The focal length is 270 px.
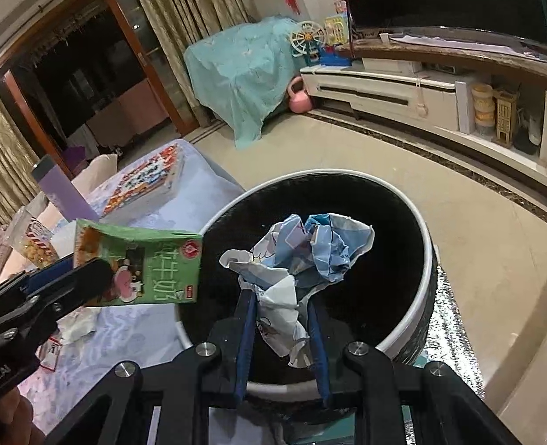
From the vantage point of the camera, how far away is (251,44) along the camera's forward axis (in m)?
1.69

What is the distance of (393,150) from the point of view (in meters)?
1.14

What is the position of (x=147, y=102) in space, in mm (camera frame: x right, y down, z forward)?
(-1742, -1660, 3191)

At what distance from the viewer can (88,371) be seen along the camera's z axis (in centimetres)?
21.0

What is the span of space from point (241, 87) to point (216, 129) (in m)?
0.76

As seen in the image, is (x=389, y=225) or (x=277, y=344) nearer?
(x=277, y=344)

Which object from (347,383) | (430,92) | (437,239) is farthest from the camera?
(430,92)

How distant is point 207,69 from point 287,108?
73.5 centimetres

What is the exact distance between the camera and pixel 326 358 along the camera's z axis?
0.07 meters

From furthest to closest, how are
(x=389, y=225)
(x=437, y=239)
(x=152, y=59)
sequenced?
(x=152, y=59) > (x=437, y=239) > (x=389, y=225)

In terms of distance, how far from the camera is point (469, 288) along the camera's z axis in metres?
0.57

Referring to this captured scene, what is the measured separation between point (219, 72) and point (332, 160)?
112.2 centimetres

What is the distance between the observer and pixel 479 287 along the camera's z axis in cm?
55.6

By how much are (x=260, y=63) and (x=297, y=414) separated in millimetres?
1907

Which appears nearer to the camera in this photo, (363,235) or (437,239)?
(363,235)

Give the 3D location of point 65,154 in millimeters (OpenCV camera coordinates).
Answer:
(-2435, -806, 2393)

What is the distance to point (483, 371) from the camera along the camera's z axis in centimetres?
40.5

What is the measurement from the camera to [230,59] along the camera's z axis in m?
1.72

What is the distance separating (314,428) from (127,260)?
12.04 inches

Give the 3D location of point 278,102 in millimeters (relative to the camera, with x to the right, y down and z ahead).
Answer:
(36, -837, 1757)

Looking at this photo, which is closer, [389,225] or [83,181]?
[389,225]

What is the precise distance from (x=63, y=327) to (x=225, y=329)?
28.0 centimetres

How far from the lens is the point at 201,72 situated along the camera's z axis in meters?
1.97
